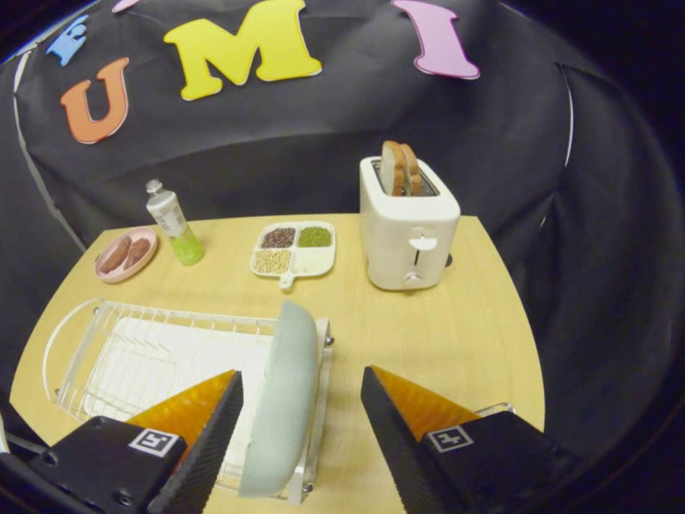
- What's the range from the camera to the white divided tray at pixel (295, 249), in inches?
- 20.1 inches
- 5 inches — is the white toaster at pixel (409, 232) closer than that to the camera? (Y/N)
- N
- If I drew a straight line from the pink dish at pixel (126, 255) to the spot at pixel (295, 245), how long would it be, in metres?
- 0.466 metres
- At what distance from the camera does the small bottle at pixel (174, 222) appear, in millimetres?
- 422 millimetres
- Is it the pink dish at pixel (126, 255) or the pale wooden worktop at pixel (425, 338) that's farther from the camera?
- the pink dish
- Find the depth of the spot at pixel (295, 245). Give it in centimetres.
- 51.9 centimetres
